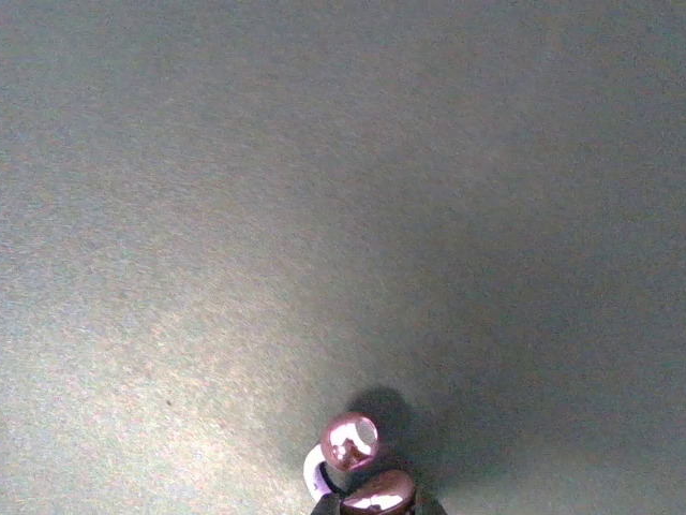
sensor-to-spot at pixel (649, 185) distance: 10.1 centimetres
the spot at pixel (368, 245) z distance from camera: 11.1 centimetres
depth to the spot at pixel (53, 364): 12.4 centimetres
